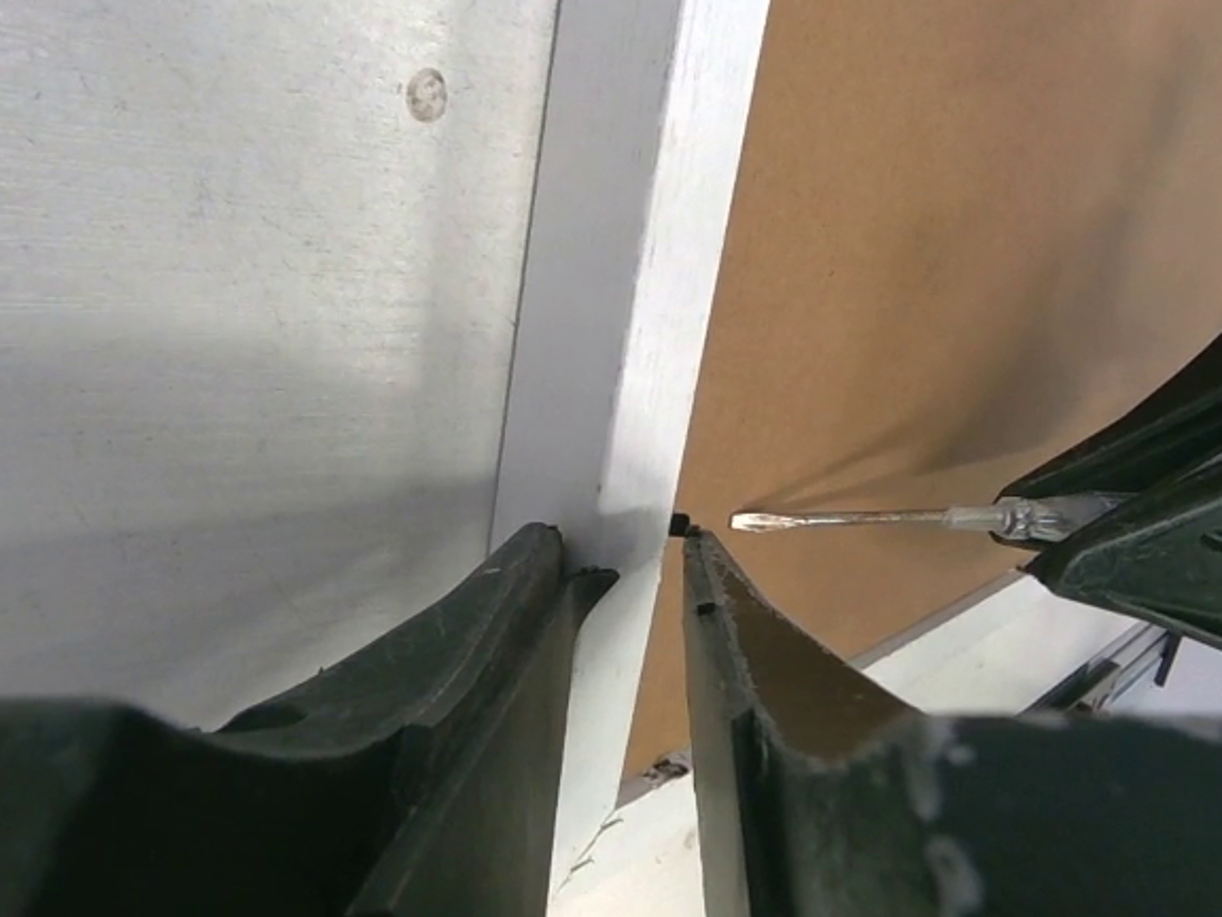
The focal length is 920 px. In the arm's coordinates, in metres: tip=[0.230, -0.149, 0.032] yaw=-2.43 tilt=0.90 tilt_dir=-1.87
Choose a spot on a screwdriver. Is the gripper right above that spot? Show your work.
Screwdriver: at (1017, 518)
Where the gripper would land: (616, 541)
Error right in the picture ≈ 0.105 m
Error up in the picture ≈ -0.030 m, after correcting for the viewing angle (in raw pixels, the point is above the landing spot)
Picture right, in the arm's axes = (cos(yaw), sin(yaw)) = (cos(-2.43), sin(-2.43)) = (-0.757, -0.653)
Picture up, in the arm's axes = (-sin(yaw), cos(yaw)) = (0.653, -0.757)
Move = error right × picture right + error up × picture up = 0.105 × (-0.757, -0.653) + (-0.030) × (0.653, -0.757) = (-0.099, -0.046) m
New position = tip + move = (0.230, -0.149) + (-0.099, -0.046) = (0.131, -0.195) m
Distance to move = √((-0.099)² + (-0.046)²) = 0.109 m
Lined up (within 0.02 m)? 0.109 ≥ 0.02, so no
